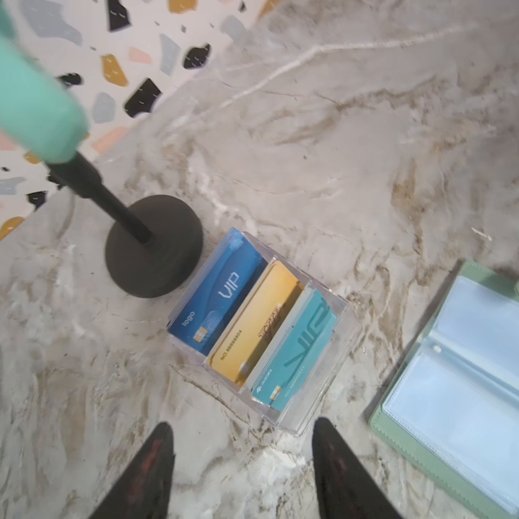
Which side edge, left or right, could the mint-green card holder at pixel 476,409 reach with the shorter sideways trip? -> right
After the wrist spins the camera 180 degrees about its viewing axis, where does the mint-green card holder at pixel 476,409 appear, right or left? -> left
